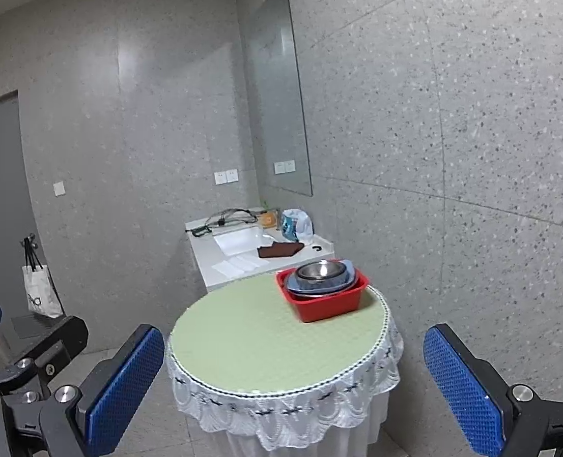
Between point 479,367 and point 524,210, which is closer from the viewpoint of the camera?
point 479,367

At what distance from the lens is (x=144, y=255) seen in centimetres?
220.0

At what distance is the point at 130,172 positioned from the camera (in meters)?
2.04

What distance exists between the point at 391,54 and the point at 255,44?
1318mm

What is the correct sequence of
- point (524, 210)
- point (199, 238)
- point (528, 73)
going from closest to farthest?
point (528, 73) → point (524, 210) → point (199, 238)

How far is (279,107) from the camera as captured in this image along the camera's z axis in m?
1.69

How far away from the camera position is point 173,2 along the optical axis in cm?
183.2

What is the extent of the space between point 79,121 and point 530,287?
2.54m

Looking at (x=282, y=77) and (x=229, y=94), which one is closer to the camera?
(x=282, y=77)

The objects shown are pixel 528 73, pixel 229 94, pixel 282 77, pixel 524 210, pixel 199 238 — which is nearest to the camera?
pixel 528 73

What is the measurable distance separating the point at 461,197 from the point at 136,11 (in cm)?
242.8

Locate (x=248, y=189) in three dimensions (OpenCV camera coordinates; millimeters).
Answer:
(-255, -296, 2389)

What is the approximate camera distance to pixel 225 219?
90.26 inches

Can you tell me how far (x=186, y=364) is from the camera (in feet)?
2.20

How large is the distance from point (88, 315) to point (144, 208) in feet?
3.30

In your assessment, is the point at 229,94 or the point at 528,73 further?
the point at 229,94

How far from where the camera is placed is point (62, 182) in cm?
185.5

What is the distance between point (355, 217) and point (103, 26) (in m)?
2.23

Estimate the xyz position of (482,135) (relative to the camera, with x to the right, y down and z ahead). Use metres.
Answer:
(0.462, -0.220, 0.596)

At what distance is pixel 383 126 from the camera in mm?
929

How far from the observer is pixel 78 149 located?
1854mm

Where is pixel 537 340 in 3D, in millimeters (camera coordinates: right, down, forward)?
(599, 260, 520)

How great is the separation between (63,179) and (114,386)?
7.786 ft
